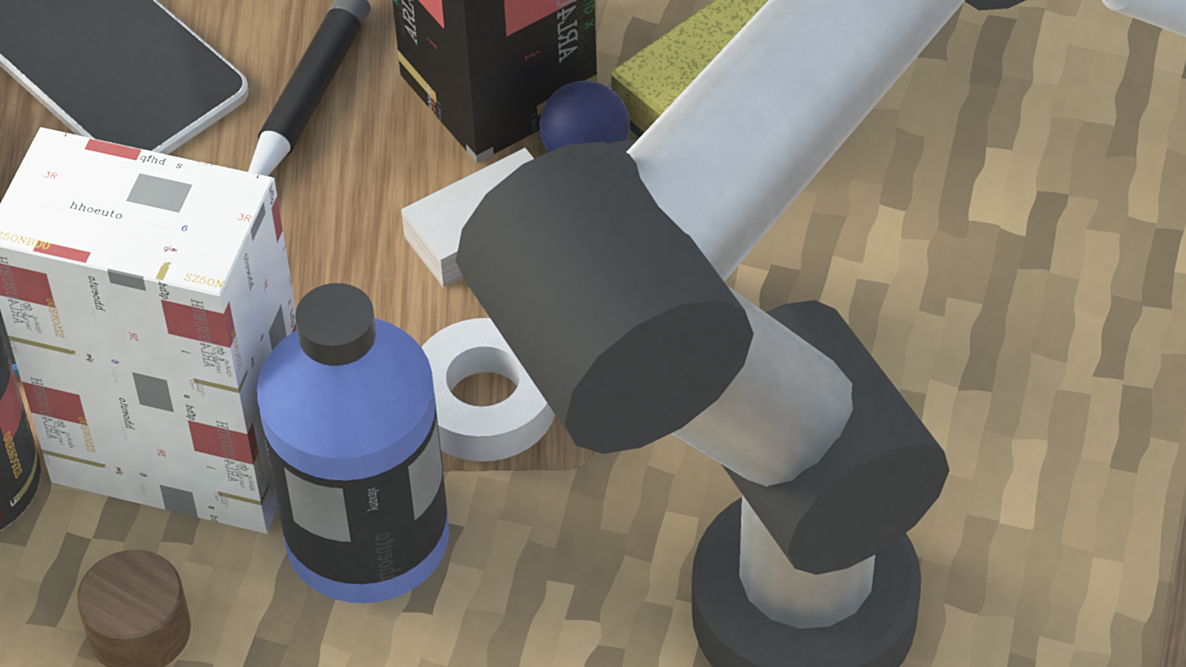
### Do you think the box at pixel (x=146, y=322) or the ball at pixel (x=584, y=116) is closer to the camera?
The box

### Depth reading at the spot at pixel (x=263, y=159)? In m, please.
About 1.39 meters

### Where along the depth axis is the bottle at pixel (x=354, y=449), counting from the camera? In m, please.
About 1.18 meters

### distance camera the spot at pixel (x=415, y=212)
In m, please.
About 1.36 meters

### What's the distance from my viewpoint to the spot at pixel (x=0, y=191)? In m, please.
About 1.40 meters

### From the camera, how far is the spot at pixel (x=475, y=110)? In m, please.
About 1.38 meters

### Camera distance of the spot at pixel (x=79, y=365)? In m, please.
About 1.22 meters

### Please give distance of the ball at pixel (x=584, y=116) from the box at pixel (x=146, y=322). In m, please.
About 0.27 meters

